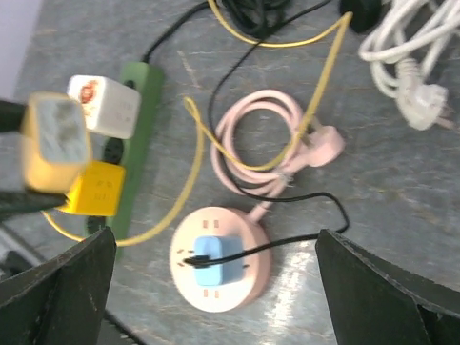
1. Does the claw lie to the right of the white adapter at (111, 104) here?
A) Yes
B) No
A) Yes
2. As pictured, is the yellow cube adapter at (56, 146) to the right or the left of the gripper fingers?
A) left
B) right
A) left
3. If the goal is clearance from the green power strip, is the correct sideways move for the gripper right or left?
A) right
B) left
A) right
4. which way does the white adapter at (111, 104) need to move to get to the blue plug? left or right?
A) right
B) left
A) right
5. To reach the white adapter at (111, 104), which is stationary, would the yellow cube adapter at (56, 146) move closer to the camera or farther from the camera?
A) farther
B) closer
A) farther
